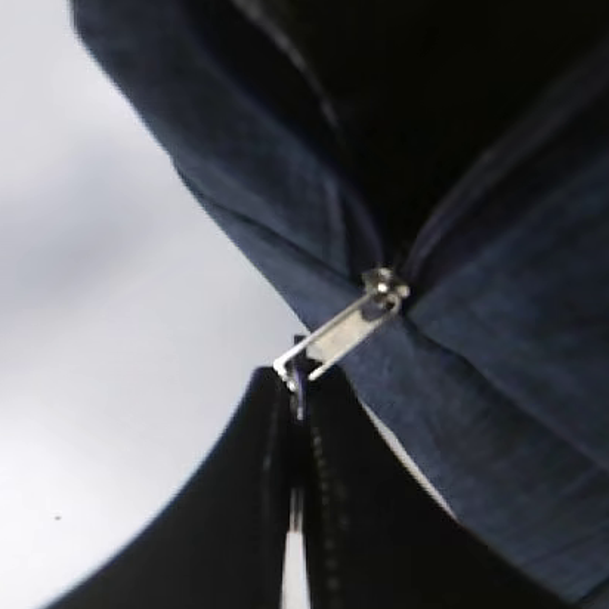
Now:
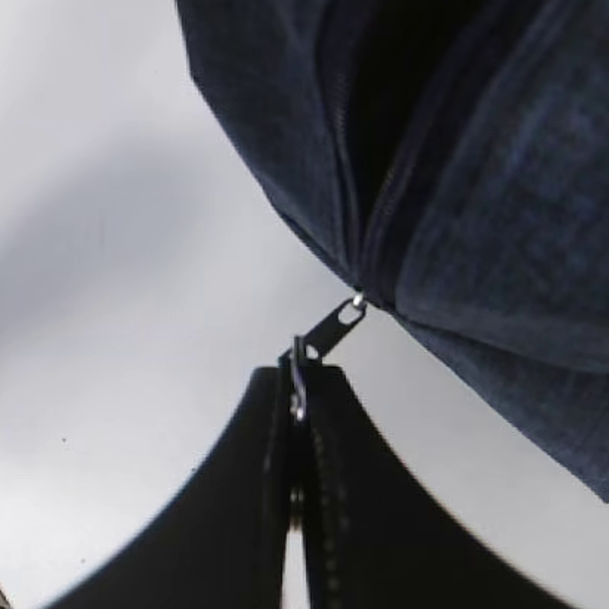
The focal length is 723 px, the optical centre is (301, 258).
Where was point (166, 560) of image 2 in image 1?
on the gripper
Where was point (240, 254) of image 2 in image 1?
[176, 274]
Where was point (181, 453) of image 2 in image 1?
[62, 492]
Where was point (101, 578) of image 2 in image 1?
on the gripper
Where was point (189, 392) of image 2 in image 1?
[87, 422]
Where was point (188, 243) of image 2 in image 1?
[120, 250]
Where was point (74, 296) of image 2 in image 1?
out of view
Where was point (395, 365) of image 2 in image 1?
hidden
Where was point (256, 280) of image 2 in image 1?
[189, 306]
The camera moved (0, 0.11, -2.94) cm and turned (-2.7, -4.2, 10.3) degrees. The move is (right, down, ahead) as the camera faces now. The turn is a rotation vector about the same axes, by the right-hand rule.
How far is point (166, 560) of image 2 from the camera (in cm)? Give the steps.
Match in image 1: it moves with the camera, so can't triangulate
Depth ≈ 6.7 cm
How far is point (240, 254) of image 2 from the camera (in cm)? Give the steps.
Match in image 1: (176, 274)
Lens distortion: small
Corrected for the turn = (176, 274) rotated by (2.7, 4.2, -10.3) degrees = (232, 257)
Shift in x = 232 - 240 = -8 px, too small to triangulate
Depth ≈ 26.2 cm
